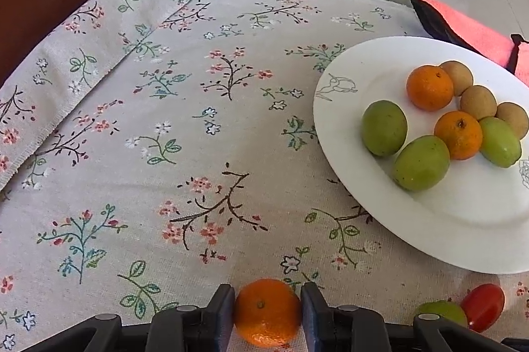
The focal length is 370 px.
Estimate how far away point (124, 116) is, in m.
0.23
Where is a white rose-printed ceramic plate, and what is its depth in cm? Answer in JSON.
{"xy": [494, 238], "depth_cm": 18.2}
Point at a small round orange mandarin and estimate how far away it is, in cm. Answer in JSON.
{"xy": [266, 311], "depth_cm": 14.1}
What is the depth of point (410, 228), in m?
0.18
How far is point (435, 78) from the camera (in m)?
0.22
